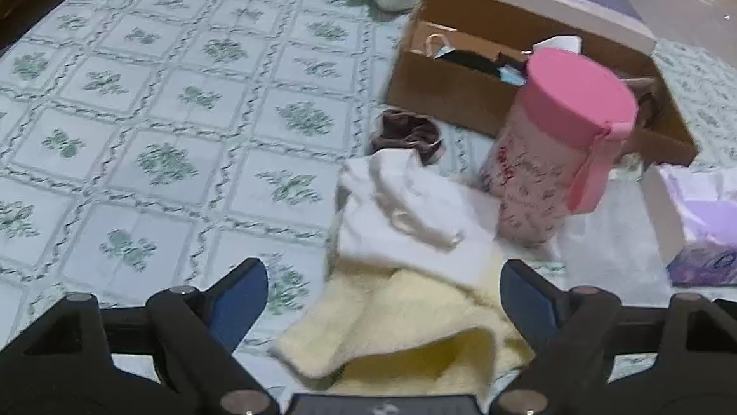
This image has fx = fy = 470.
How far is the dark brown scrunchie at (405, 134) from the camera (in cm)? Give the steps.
Actual size ≈ 5.8 cm
Opposite edges: (377, 130), (442, 143)
Apparent size = sqrt((442 - 377)^2 + (143 - 130)^2) = 66 px
Distance from the camera = focal length * actual size / apparent size = 470 * 5.8 / 66 = 41.3 cm
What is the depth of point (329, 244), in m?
0.33
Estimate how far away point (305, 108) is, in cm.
44.1
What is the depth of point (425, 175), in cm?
37.3
